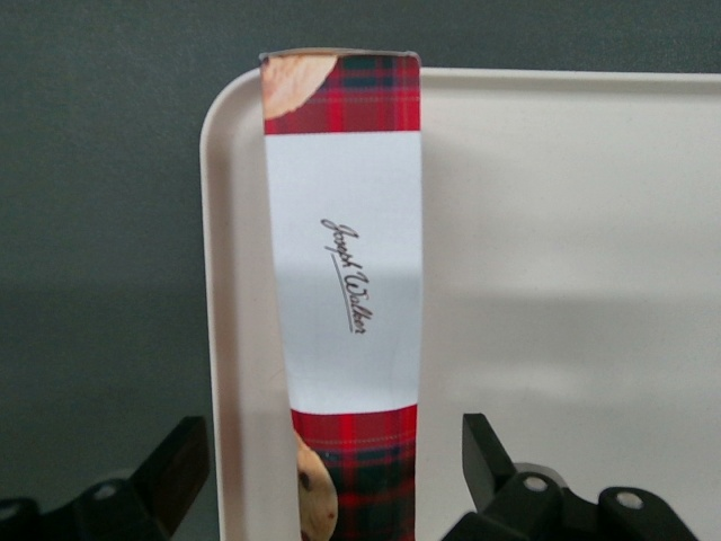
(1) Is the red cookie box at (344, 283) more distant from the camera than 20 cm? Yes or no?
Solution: No
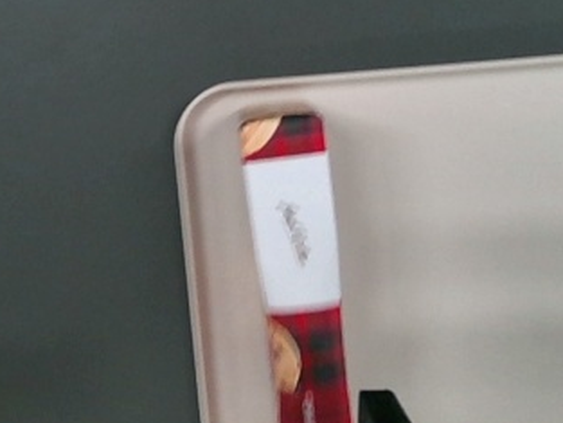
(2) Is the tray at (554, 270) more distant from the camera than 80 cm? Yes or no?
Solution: No
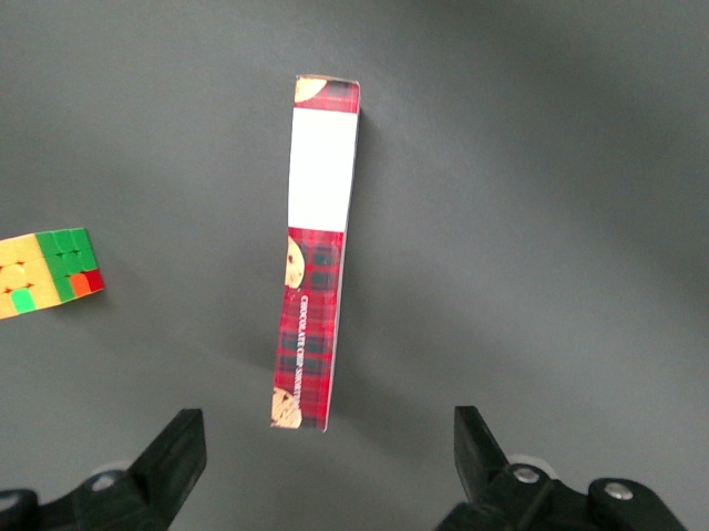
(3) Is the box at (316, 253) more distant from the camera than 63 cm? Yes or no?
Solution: No
